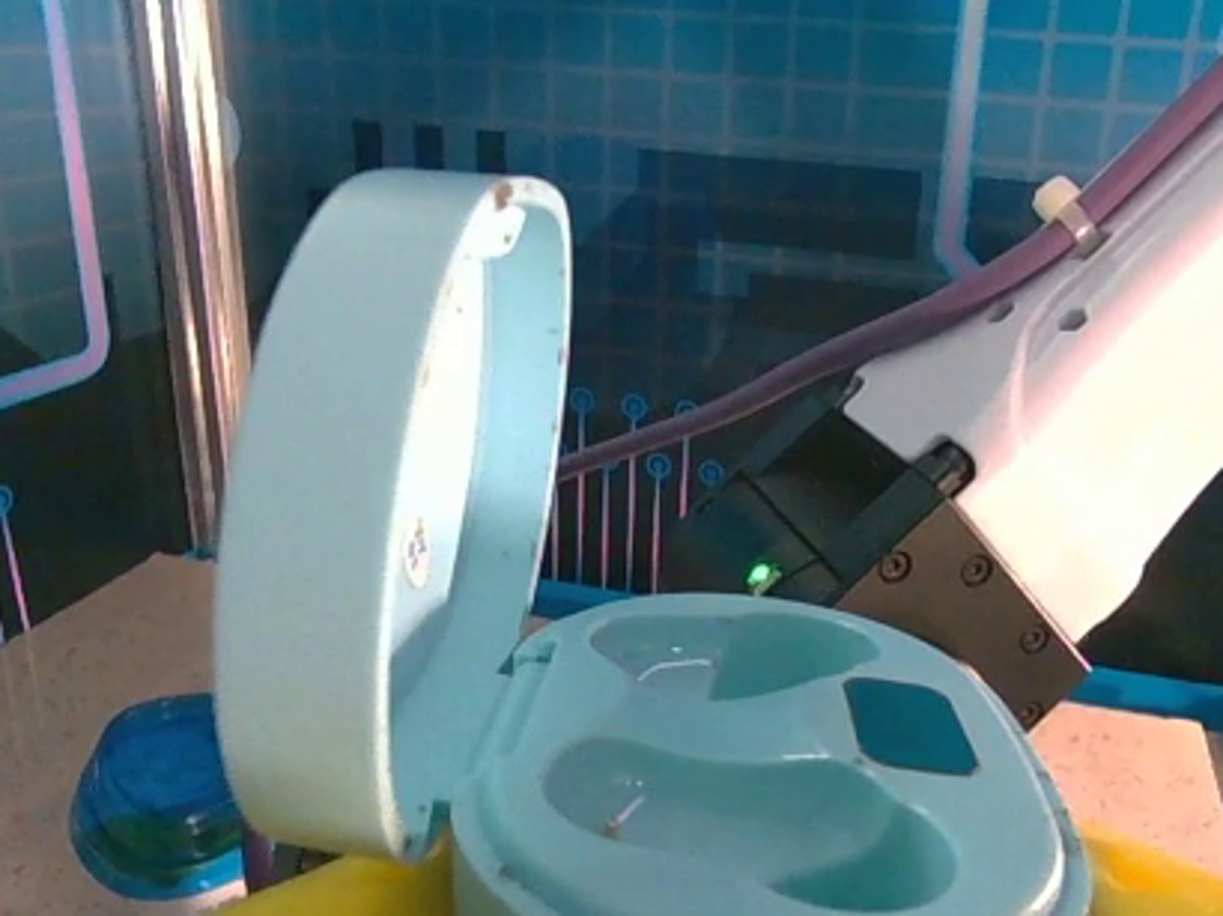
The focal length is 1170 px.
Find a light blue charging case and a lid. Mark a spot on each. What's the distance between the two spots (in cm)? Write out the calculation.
Light blue charging case: pixel (857, 819), depth ≈ 7.6 cm
Lid: pixel (395, 455), depth ≈ 6.4 cm
Offset across the image ≈ 3.6 cm
Depth offset = 7.6 - 6.4 = 1.2 cm
Straight-line distance = √(offset across the image² + depth offset²) = √(3.6² + 1.2²) = 3.8 cm
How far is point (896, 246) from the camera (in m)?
0.69
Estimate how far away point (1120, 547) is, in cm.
22.8
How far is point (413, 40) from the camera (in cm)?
71.8
